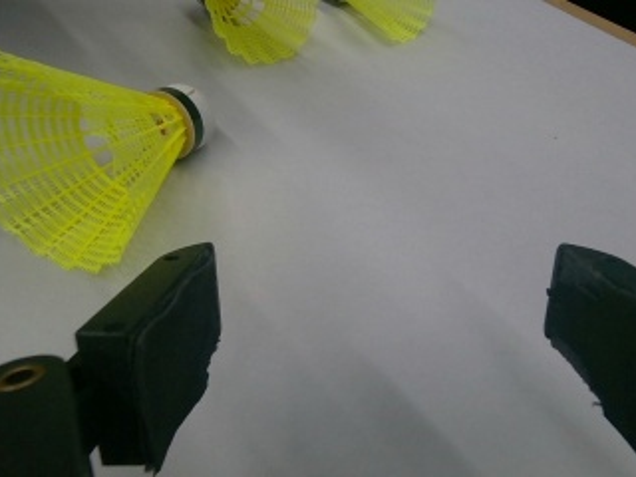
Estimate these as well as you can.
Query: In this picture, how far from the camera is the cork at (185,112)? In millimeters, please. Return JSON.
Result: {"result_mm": 164}
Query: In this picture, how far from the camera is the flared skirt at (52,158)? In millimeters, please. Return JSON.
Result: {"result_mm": 154}
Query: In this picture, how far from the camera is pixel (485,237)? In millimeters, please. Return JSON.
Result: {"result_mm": 172}
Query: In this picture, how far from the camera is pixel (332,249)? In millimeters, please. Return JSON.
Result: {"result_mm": 160}
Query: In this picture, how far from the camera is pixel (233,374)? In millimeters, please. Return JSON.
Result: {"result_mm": 126}
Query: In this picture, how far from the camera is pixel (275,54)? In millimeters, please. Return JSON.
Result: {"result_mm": 241}
